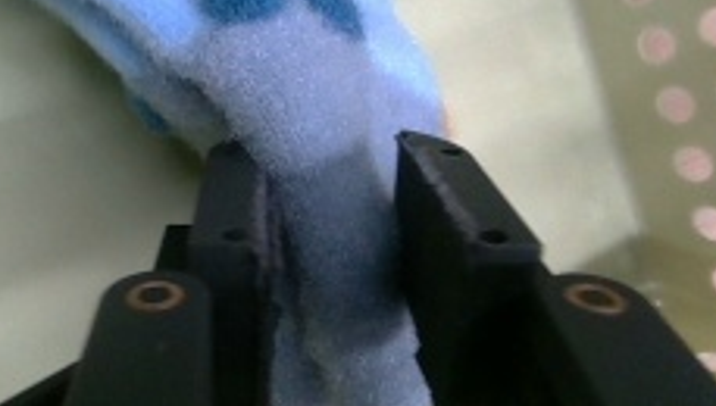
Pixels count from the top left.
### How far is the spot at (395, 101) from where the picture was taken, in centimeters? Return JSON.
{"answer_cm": 10.9}

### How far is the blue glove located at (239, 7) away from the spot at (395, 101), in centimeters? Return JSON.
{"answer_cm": 3.6}

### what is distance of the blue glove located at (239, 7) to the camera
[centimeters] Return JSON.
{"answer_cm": 8.1}

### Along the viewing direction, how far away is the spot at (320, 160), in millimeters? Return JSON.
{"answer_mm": 86}

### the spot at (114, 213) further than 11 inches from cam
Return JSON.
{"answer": false}

